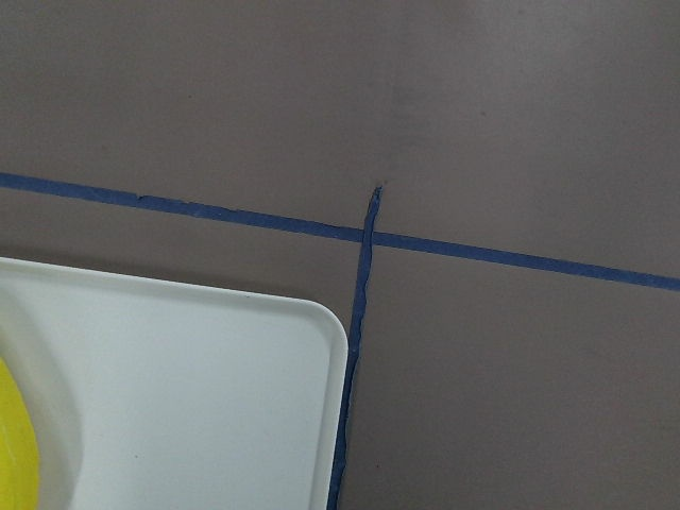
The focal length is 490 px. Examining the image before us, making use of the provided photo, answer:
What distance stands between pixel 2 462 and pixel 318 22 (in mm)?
367

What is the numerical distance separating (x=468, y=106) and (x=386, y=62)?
7.3cm

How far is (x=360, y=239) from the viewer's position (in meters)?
0.369

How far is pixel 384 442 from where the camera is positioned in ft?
1.181

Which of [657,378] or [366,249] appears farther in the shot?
[657,378]

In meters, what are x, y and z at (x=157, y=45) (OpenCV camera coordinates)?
(-0.133, -0.155, 0.360)

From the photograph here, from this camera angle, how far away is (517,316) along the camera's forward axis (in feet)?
1.252

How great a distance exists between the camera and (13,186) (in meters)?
0.339

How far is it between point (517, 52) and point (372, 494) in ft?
1.179

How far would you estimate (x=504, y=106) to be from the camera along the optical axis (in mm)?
393

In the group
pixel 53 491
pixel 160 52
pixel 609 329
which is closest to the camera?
pixel 53 491

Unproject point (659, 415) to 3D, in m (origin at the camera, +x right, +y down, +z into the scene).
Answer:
(0.253, 0.126, 0.391)

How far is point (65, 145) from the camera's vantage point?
1.135ft

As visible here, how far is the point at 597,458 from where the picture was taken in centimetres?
38.1

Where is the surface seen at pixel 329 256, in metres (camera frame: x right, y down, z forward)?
(-0.008, -0.001, 0.365)

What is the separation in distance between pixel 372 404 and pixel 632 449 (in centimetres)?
21.2

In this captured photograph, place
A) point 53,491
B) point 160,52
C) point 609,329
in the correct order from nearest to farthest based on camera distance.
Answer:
point 53,491 → point 160,52 → point 609,329

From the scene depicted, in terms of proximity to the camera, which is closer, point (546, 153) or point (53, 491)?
point (53, 491)

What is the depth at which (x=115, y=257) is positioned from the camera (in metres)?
0.345

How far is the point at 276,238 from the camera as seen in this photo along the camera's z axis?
14.20 inches

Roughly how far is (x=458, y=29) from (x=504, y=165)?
0.114 metres

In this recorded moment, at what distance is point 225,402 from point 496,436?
0.202 meters
